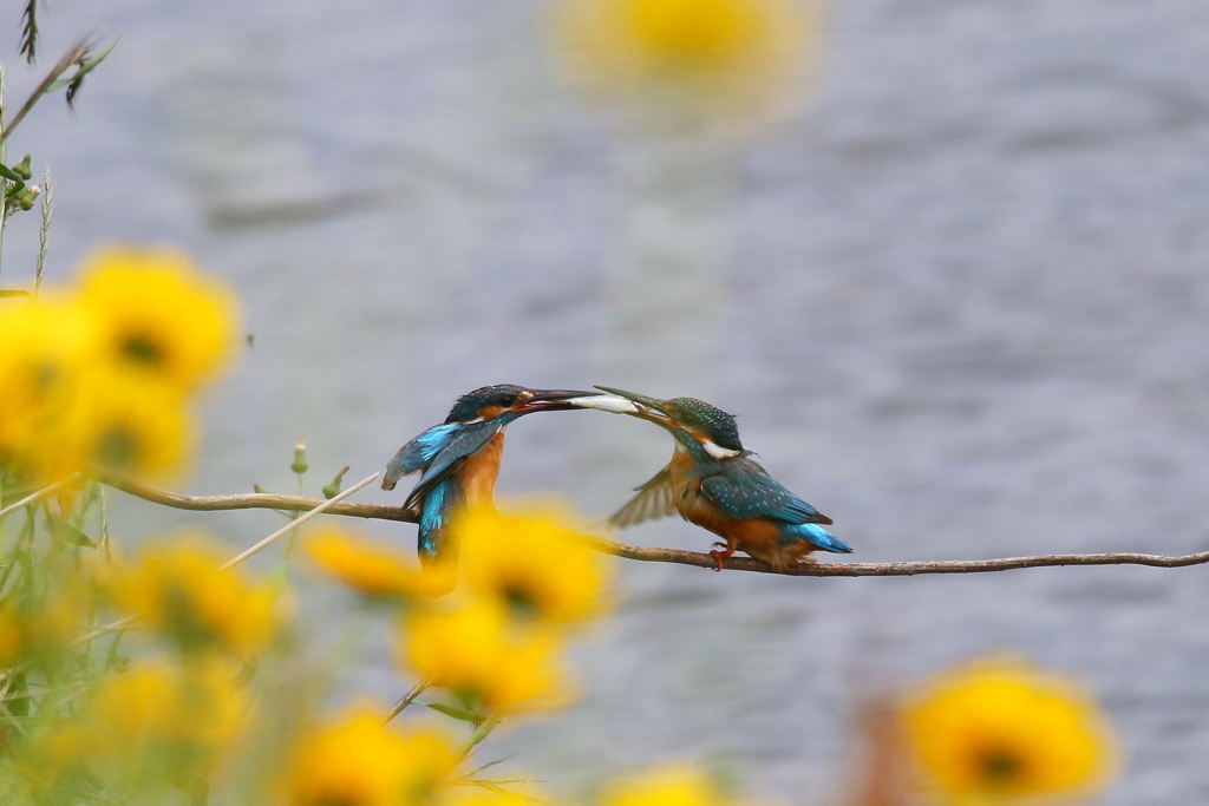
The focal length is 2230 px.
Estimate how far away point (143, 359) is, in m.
0.667
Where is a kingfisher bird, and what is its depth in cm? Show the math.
Position in the image: (719, 486)
Edge pixels: (596, 387), (850, 551)
Size in the image = √((850 − 596)² + (551 − 387)²) = 302 px
True size ≈ 16.1 cm
Distance = focal length × true size ÷ size in the image = 2230 × 16.1 ÷ 302 = 118.9 cm
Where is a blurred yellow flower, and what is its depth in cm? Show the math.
Position in the image: (485, 657)
Edge pixels: (405, 627), (568, 692)
Size in the image = √((568 − 405)² + (692 − 627)²) = 175 px
True size ≈ 5.2 cm
Distance = focal length × true size ÷ size in the image = 2230 × 5.2 ÷ 175 = 66.3 cm
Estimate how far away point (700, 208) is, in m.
0.539
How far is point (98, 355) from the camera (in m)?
0.656
